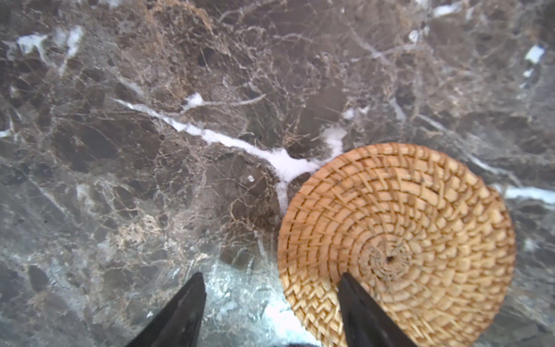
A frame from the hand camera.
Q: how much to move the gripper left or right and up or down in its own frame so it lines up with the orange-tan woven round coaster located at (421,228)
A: right by 7.1 cm, up by 2.6 cm
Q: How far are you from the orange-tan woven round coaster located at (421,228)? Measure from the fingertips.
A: approx 7.6 cm
